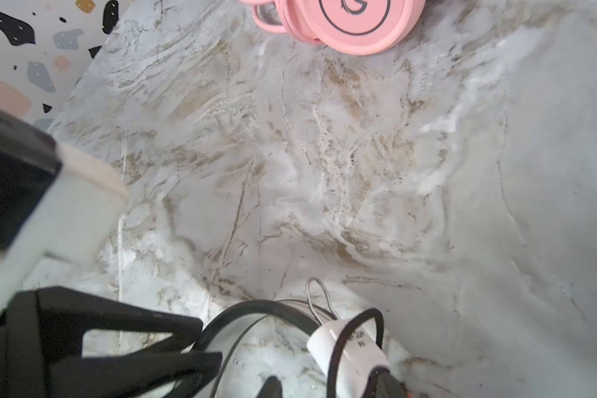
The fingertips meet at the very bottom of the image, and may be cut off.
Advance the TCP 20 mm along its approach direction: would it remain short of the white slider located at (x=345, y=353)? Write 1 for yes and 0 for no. 1
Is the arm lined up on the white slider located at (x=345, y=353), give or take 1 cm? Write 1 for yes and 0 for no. 0
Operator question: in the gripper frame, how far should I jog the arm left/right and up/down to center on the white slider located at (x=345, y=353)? right by 9 mm / down by 24 mm
